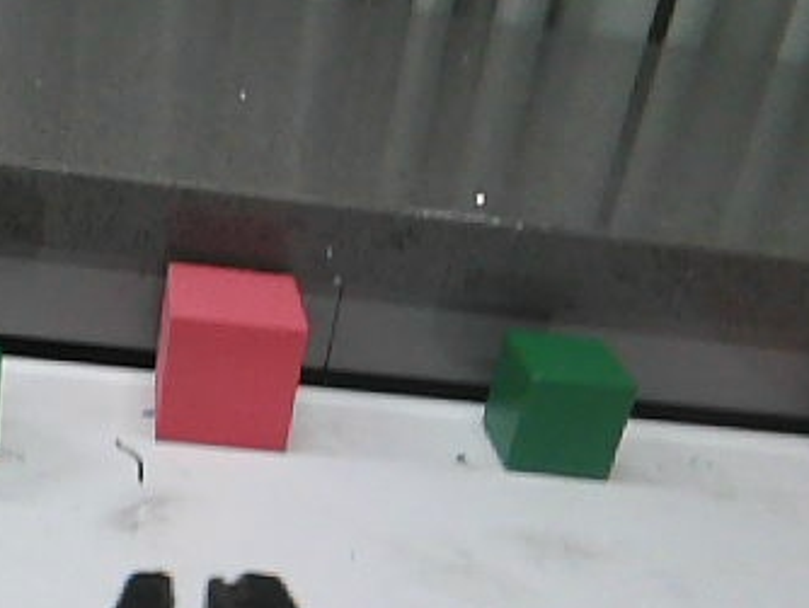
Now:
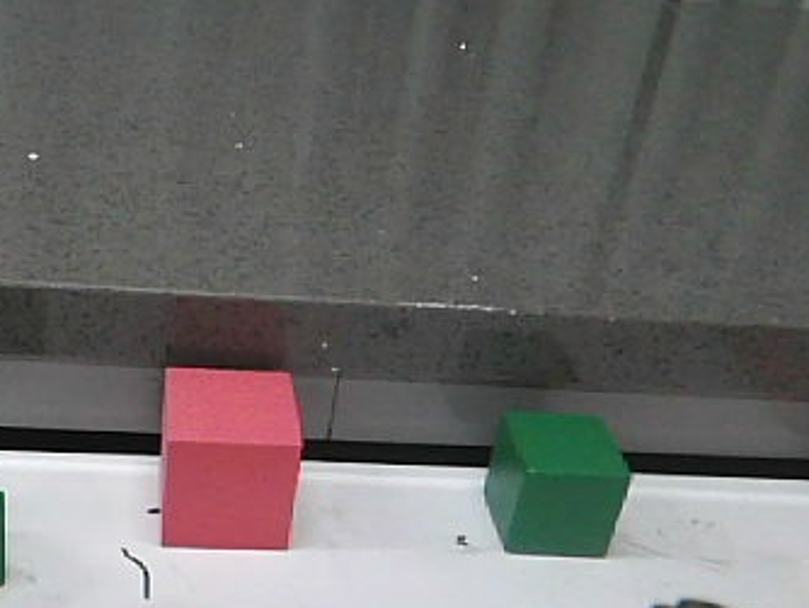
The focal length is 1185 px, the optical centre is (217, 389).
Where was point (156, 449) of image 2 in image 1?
[152, 356]
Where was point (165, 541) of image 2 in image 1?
[160, 435]
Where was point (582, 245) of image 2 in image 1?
[584, 191]
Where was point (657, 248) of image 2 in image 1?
[657, 199]
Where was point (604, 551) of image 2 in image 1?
[605, 475]
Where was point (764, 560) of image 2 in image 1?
[766, 494]
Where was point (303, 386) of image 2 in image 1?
[306, 294]
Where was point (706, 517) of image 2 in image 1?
[706, 455]
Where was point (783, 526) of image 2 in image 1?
[783, 468]
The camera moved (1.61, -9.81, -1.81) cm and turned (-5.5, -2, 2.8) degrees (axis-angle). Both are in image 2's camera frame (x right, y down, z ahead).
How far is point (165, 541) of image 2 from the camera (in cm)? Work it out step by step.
Same point in image 1: (160, 435)
Lens distortion: small
With the camera's turn undone = (160, 435) rotated by (5.5, 2, -2.8) degrees = (201, 323)
Parallax in y = 323 - 541 = -218 px
Pixels from centre = 323 - 389 = -66 px
Depth = (focal length * move down - pixels from centre * move ahead) / parallax = (1185 * (-9.81) - (-66) * (-1.81)) / (-218) = (-11624.85 - 119.46) / (-218) = -11744.31 / (-218) = 53.9 cm
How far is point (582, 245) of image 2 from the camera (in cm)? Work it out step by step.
Same point in image 1: (584, 191)
Lens distortion: small
With the camera's turn undone = (584, 191) rotated by (5.5, 2, -2.8) degrees = (625, 49)
Parallax in y = 49 - 245 = -196 px
Pixels from centre = 49 - 389 = -340 px
Depth = (focal length * move down - pixels from centre * move ahead) / parallax = (1185 * (-9.81) - (-340) * (-1.81)) / (-196) = (-11624.85 - 615.4) / (-196) = -12240.25 / (-196) = 62.5 cm
